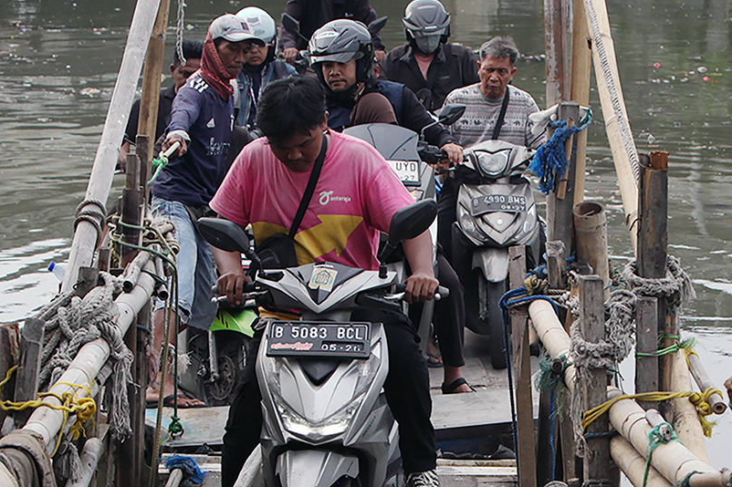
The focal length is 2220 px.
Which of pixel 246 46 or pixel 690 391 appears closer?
pixel 690 391

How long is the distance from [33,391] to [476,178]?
637cm

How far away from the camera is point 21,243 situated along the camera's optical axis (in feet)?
55.9

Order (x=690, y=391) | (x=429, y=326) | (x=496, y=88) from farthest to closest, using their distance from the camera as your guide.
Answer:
(x=496, y=88)
(x=429, y=326)
(x=690, y=391)

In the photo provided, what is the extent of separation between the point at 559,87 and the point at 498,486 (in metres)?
2.72

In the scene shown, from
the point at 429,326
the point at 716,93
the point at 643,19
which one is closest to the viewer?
the point at 429,326

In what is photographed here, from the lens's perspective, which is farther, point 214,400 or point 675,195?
point 675,195

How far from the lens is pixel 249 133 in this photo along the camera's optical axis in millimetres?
12012

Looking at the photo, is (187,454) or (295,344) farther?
(187,454)

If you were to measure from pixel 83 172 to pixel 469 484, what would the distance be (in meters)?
12.1

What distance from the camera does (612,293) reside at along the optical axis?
6464 millimetres

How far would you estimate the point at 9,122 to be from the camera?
24.0 metres

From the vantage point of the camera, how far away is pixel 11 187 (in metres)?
19.6

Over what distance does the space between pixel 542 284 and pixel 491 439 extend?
6.66 feet

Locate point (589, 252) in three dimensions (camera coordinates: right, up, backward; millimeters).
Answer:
(759, -29, -7545)

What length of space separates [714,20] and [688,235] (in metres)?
22.9

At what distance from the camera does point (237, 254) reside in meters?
7.65

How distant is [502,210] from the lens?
11.8 m

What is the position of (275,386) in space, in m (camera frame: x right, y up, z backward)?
(-0.27, -0.42, -6.54)

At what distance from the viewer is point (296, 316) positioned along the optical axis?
7.15 m

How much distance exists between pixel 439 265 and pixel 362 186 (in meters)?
3.41

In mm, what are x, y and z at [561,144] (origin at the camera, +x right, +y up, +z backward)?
(883, 446, -10001)

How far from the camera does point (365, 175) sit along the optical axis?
24.5 feet
